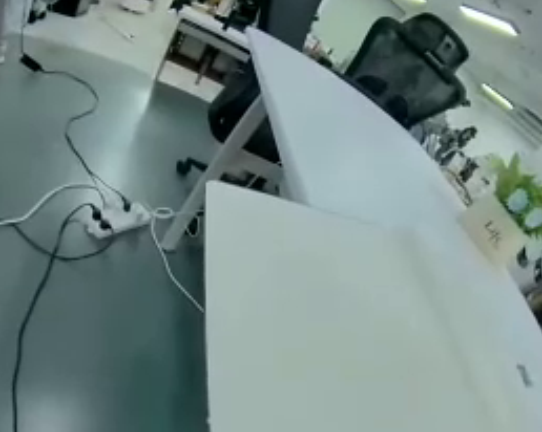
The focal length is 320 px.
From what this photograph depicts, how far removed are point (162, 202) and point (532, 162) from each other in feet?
11.203

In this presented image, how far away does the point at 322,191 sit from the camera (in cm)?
25.7

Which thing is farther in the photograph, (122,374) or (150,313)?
(150,313)

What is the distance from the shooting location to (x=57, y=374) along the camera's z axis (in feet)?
2.055

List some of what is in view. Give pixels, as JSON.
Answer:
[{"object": "notebook", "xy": [358, 355]}]

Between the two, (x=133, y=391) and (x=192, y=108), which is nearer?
(x=133, y=391)

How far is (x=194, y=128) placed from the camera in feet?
6.345

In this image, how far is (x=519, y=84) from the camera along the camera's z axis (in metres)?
4.136

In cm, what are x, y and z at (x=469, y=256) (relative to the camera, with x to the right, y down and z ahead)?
(29.4, 4.5, 42.5)

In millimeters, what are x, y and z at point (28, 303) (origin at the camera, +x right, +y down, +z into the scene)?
(-667, 191, 721)

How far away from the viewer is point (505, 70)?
424.4 cm

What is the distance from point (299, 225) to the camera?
0.699 feet

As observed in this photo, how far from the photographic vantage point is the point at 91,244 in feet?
3.177

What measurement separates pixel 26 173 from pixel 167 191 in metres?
0.557

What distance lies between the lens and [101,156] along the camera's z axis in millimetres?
1324

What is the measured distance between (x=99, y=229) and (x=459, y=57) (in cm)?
155.4

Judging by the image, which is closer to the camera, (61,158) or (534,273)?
(61,158)

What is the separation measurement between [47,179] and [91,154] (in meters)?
0.263
